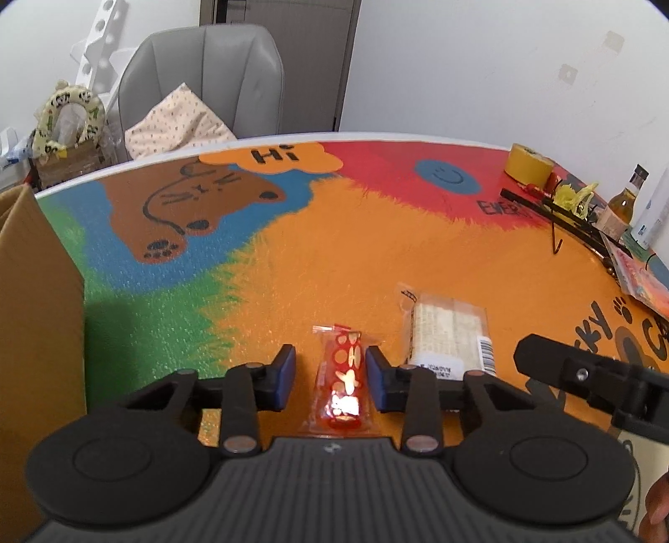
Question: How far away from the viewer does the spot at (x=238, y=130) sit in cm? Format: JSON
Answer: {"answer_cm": 80.6}

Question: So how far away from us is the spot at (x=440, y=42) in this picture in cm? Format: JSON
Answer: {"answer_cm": 92.9}

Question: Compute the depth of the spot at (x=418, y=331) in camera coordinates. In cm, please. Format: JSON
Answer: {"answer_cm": 17.0}

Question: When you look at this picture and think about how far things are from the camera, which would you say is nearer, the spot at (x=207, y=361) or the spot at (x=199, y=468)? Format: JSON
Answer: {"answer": "spot at (x=199, y=468)"}

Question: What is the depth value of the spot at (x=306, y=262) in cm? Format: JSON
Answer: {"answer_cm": 23.0}

